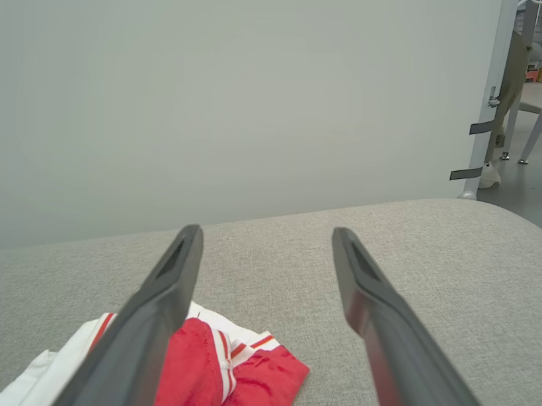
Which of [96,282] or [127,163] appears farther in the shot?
[127,163]

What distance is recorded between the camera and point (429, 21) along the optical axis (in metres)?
0.53

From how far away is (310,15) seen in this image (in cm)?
51.1

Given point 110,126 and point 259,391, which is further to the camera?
point 110,126

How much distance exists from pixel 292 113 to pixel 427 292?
39.6 centimetres

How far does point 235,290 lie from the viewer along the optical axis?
292 mm

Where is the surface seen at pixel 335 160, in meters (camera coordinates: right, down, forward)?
(0.123, -0.083, 0.633)

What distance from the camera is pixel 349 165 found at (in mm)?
641

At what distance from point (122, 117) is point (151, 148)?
0.236 feet

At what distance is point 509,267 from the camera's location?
30.3 centimetres

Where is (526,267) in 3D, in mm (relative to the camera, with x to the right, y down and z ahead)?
(236, 59, 305)

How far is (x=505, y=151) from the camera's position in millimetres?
1483

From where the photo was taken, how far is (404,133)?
61.9cm

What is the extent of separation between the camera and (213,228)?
1.375 feet

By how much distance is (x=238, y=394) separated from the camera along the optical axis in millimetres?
185

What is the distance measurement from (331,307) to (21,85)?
607mm

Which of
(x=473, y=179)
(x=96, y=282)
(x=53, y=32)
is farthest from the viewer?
(x=473, y=179)

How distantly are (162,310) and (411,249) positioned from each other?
1.012ft

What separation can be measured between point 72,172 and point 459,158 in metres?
0.75

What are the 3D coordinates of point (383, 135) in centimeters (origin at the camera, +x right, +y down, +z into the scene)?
(20.9, -12.6, 61.8)

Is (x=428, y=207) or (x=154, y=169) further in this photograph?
(x=154, y=169)

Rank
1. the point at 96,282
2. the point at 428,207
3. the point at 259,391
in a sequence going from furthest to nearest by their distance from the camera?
the point at 428,207
the point at 96,282
the point at 259,391

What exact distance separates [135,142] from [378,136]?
1.480 feet
